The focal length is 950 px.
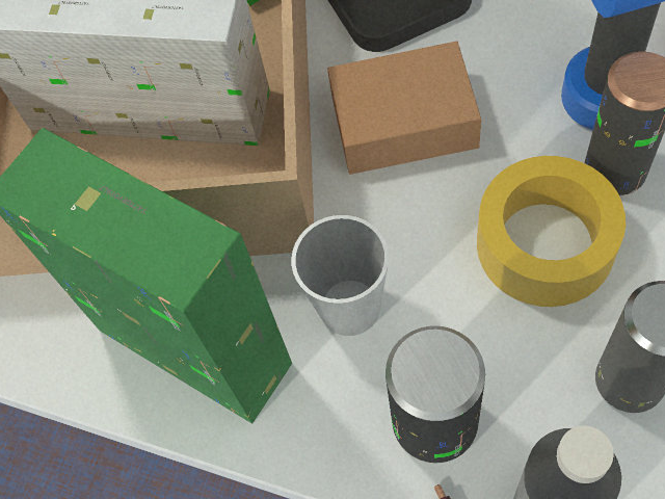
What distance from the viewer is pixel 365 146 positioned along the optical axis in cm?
80.2

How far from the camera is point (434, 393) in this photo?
2.024 ft

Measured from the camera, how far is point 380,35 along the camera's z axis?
0.878 m

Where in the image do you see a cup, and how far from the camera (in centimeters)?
[342, 271], 77.6 centimeters

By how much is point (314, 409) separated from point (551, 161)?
0.908 feet

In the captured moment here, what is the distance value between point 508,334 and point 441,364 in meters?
0.151

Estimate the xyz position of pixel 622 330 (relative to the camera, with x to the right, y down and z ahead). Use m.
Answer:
(0.192, 0.053, 0.626)

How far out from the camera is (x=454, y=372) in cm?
62.2

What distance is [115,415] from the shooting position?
2.494ft

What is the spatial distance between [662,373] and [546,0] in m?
0.419

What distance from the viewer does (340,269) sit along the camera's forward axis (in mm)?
773

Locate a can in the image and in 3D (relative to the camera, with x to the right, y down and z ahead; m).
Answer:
[633, 119], at (0.223, -0.097, 0.700)

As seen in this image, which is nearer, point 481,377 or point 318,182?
point 481,377

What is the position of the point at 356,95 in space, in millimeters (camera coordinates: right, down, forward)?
(21, -134, 819)

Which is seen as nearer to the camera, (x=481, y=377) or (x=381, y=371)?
(x=481, y=377)

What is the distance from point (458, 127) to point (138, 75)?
27.1cm

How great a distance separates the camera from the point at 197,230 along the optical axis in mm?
563

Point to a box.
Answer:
(404, 107)

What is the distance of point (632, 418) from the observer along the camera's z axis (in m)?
0.719
